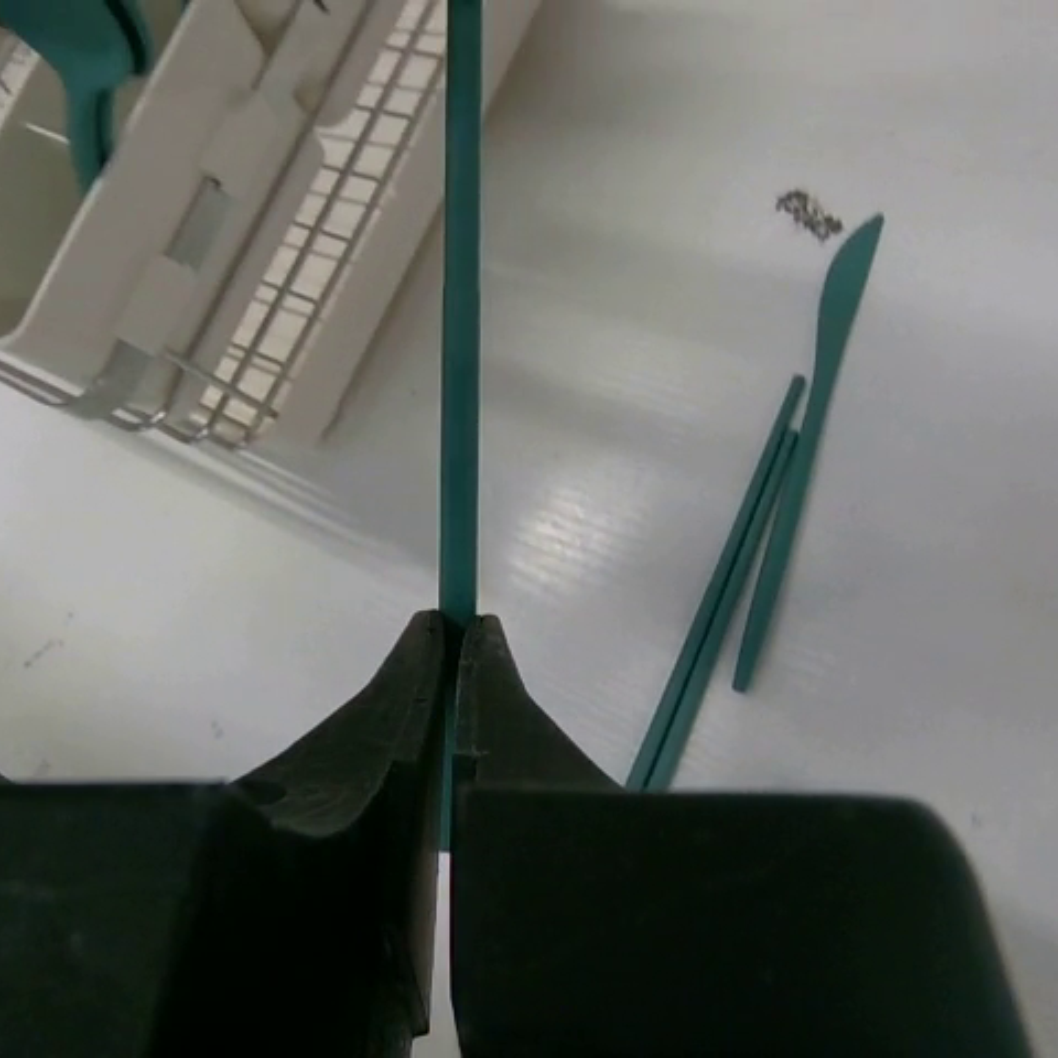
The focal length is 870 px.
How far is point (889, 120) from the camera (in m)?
0.339
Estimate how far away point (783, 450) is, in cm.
32.4
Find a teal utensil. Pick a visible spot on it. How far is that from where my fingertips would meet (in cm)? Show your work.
Where the fingertips would meet: at (457, 634), depth ≈ 14.9 cm
Teal utensil: at (851, 265), depth ≈ 33.1 cm
Forward = object depth - fingertip depth = 33.1 - 14.9 = 18.2 cm
Right of the fingertips ≈ 14.5 cm
Down from the fingertips ≈ -11.8 cm
Straight-line distance = √(forward² + right² + down²) = √(18.2² + 14.5² + (-11.8)²) = 26.1 cm
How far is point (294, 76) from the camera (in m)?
0.291
